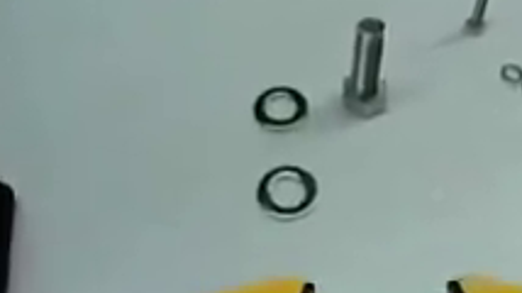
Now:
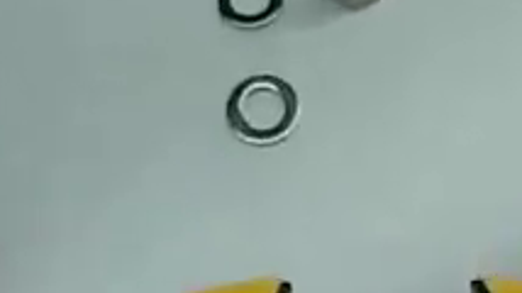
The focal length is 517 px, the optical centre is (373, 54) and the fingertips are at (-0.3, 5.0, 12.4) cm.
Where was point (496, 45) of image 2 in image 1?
[484, 146]
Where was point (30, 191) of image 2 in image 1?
[83, 241]
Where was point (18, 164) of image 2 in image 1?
[74, 219]
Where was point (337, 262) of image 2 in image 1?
out of view
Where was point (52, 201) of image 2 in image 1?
[102, 250]
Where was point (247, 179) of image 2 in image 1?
[272, 245]
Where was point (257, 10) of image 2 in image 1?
[285, 117]
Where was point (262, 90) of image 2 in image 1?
[287, 178]
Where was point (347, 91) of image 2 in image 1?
[359, 182]
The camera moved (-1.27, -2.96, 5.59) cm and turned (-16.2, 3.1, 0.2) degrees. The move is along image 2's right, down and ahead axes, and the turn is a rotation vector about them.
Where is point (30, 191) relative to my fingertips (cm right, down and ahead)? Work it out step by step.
In image 1: (83, 241)
Lens distortion: too large to triangulate
Depth by eye ≈ 20.6 cm
Right of the camera ≈ -16.8 cm
Down from the camera ≈ 6.7 cm
Offset = (right, down, depth) − fingertips = (-16.8, 6.7, 20.6) − (-0.3, 5.0, 12.4) = (-16.5, 1.7, 8.2) cm
Between the fingers? no
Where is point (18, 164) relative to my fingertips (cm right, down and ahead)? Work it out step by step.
In image 1: (74, 219)
Lens distortion: too large to triangulate
Depth by eye ≈ 21.1 cm
Right of the camera ≈ -17.9 cm
Down from the camera ≈ 5.6 cm
Offset = (right, down, depth) − fingertips = (-17.9, 5.6, 21.1) − (-0.3, 5.0, 12.4) = (-17.6, 0.6, 8.7) cm
Between the fingers? no
